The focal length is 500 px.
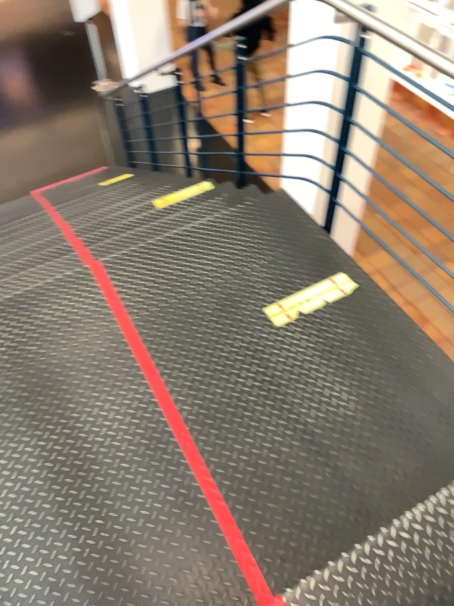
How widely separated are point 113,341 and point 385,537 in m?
1.19

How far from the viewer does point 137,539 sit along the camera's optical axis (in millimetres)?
1543

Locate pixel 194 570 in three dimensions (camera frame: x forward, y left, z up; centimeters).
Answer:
(148, 9, -80)

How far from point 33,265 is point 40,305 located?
0.73 metres

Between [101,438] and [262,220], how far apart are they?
1243 mm

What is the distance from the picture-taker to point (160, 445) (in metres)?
1.73

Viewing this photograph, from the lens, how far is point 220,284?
85.9 inches

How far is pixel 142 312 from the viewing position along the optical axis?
2096mm

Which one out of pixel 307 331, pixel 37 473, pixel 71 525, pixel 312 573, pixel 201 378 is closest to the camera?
pixel 312 573

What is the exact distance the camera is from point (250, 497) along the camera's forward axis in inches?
63.6

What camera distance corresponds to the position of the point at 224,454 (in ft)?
5.59

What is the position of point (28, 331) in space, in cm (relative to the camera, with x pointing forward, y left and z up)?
(209, 82, -14)

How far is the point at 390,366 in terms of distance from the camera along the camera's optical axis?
1888mm

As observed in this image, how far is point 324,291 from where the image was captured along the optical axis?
2129 millimetres

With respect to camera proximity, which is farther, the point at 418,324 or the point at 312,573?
the point at 418,324

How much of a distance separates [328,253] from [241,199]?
31.0 inches

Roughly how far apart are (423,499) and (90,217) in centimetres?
254

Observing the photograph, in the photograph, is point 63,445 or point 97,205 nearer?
point 63,445

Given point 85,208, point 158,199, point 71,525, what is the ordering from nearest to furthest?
1. point 71,525
2. point 158,199
3. point 85,208

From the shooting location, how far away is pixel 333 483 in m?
1.63

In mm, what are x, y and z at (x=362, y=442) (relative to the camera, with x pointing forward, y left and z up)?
(1708, -459, -493)

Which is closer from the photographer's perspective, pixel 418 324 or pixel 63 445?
pixel 63 445

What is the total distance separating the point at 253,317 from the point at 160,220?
3.18ft
